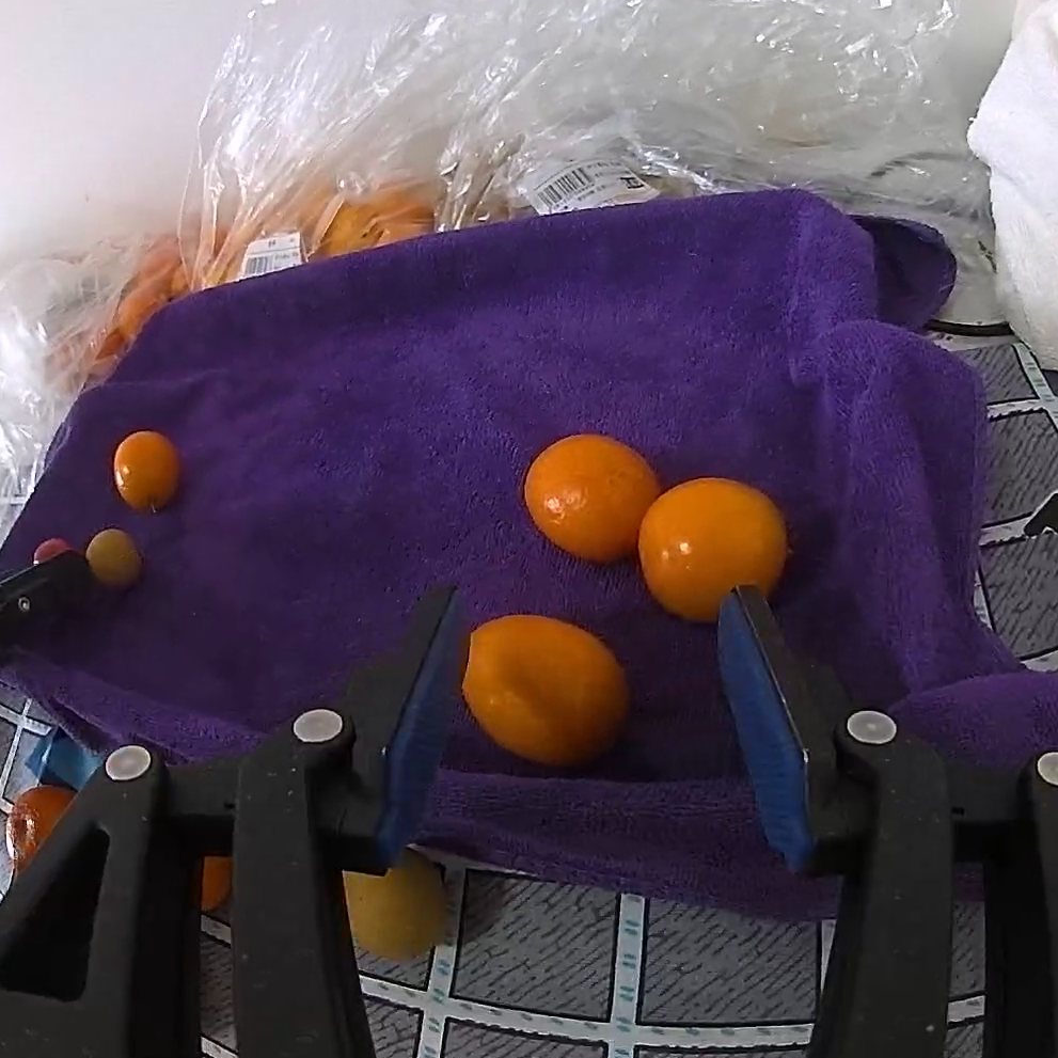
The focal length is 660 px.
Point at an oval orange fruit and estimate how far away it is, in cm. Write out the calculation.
Position in the image: (589, 490)
Endpoints: (563, 549), (612, 439)
Size in pixels = sqrt((612 - 563)^2 + (549 - 439)^2) = 120 px
True size ≈ 3.1 cm
Depth = focal length * true size / size in pixels = 660 * 3.1 / 120 = 17.1 cm
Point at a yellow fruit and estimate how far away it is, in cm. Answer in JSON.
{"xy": [399, 910], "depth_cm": 10.6}
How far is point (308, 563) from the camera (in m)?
0.197
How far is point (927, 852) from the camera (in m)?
0.052
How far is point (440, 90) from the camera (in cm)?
31.0
